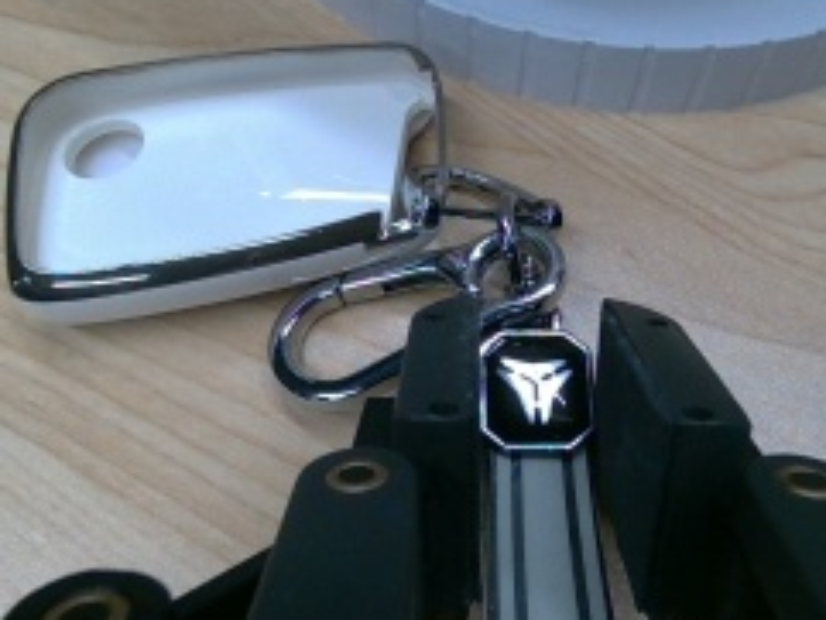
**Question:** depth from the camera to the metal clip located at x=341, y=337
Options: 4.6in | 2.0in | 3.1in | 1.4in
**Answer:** 4.6in

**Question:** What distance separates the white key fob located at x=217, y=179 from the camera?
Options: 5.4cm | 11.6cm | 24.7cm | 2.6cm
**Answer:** 11.6cm

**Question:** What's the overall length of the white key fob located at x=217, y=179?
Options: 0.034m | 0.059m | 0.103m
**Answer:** 0.059m

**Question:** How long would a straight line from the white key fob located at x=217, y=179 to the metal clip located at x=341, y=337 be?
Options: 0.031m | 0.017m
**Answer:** 0.031m

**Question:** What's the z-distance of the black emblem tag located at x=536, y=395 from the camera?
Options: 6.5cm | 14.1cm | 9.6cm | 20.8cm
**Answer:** 9.6cm

